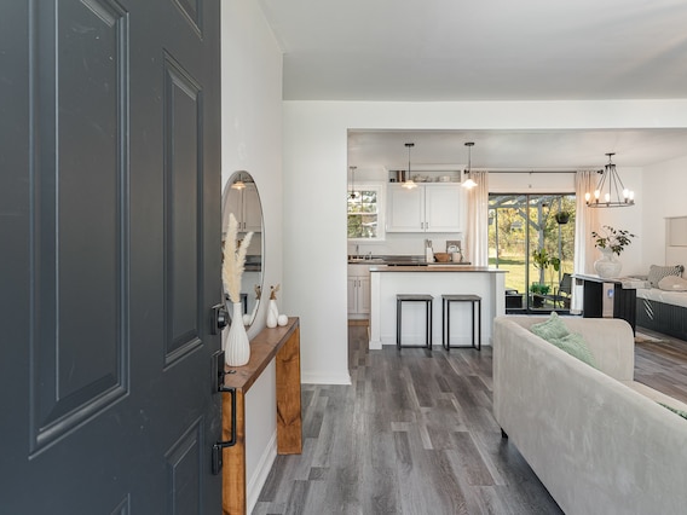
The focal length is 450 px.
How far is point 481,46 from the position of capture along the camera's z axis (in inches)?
122

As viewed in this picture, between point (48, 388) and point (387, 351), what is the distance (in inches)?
200

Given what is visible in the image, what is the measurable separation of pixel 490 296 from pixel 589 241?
136 inches

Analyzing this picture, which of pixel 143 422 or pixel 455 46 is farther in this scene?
pixel 455 46

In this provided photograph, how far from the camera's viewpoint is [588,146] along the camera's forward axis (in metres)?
6.19

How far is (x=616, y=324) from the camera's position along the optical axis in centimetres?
300

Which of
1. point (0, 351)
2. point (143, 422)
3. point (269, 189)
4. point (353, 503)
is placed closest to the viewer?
point (0, 351)

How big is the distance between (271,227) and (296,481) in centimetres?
147

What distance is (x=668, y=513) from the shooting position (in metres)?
1.21

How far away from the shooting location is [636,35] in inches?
115

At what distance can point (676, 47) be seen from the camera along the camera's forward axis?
3.10 m

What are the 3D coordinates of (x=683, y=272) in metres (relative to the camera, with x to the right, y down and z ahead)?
(5.16, 0.23, 6.70)

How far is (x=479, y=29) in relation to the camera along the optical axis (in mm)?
2853

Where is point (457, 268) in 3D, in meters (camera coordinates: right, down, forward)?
(1.45, 0.15, 5.64)

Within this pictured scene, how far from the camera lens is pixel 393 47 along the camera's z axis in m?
3.13

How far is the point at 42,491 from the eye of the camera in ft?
1.78

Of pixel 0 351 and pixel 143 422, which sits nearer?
pixel 0 351

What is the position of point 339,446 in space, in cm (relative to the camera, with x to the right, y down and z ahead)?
(-3, 123, 291)

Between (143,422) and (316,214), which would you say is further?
(316,214)

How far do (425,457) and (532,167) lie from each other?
6.55 meters

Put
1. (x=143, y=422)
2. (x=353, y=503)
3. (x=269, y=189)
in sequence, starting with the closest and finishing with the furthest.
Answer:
(x=143, y=422) → (x=353, y=503) → (x=269, y=189)

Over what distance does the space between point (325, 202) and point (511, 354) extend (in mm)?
2319

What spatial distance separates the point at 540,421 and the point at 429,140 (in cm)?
445
